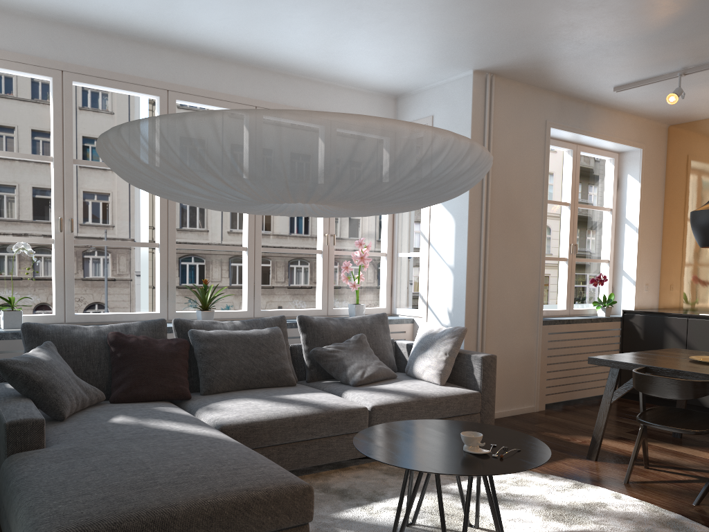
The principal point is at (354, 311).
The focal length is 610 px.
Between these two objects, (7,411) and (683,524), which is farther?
(683,524)

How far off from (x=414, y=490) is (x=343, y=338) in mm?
2062

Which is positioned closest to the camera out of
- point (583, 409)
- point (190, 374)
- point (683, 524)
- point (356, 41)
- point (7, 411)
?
point (7, 411)

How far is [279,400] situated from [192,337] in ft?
2.37

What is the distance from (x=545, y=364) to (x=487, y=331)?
809 mm

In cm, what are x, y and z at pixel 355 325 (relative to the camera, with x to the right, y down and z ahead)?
(1, 10, 467)

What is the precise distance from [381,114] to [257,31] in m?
1.64

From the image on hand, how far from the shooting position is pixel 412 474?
2792 millimetres

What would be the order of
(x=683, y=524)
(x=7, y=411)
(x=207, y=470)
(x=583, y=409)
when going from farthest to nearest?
(x=583, y=409), (x=683, y=524), (x=7, y=411), (x=207, y=470)

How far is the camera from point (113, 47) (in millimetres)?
4155

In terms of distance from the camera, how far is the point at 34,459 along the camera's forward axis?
8.03 ft

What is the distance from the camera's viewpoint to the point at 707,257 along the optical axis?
6.07 metres

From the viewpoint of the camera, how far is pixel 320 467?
3737mm

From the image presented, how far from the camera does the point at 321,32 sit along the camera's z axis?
13.3ft

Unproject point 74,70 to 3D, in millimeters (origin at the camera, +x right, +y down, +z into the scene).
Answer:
(-1837, -1585, 4015)

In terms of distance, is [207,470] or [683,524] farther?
[683,524]

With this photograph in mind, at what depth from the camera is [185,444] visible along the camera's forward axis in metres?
2.68

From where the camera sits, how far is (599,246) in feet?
165

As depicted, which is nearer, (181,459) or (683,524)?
(181,459)

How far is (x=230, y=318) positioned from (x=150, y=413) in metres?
1.63

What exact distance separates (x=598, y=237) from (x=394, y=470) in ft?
167

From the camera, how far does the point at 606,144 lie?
5931mm

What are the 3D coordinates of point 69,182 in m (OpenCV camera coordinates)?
(-1.88, -0.86, 4.05)
